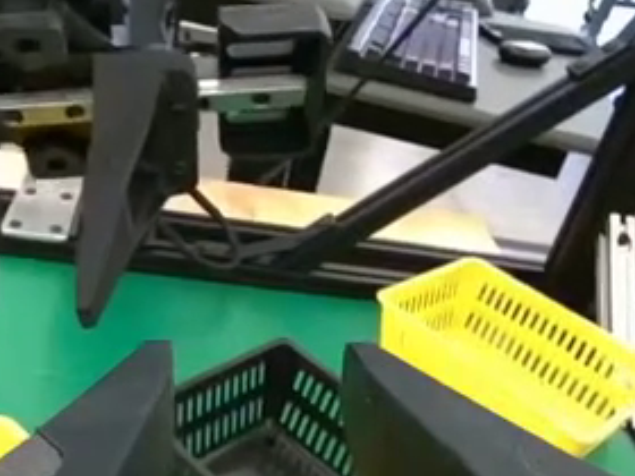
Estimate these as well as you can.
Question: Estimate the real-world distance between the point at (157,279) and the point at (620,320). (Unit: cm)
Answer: That's roughly 33.5 cm.

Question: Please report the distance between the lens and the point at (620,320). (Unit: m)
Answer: Close to 0.563 m.

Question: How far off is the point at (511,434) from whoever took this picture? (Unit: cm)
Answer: 7.8 cm.

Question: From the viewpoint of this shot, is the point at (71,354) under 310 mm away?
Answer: No

